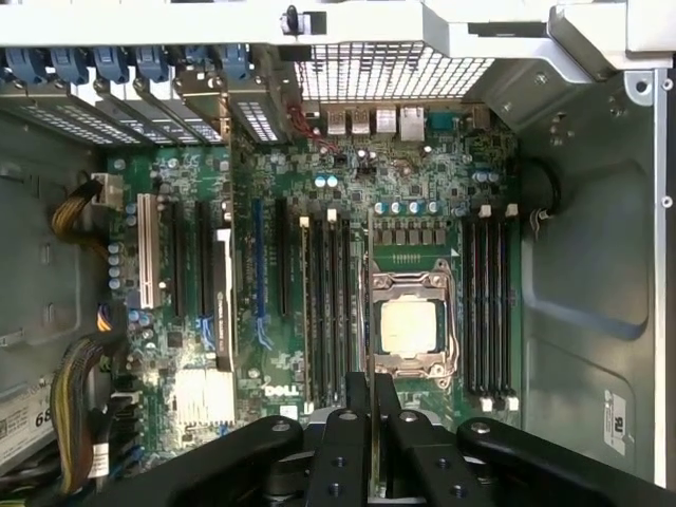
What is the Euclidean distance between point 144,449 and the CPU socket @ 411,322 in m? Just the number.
0.233
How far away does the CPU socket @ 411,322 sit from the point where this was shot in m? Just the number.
0.320
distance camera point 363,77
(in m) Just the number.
0.246
